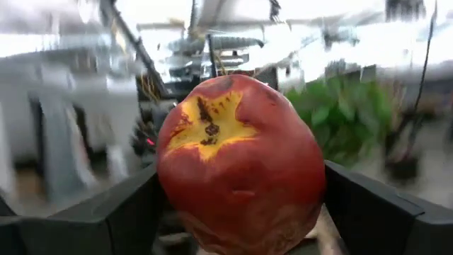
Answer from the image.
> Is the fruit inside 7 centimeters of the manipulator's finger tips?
Yes
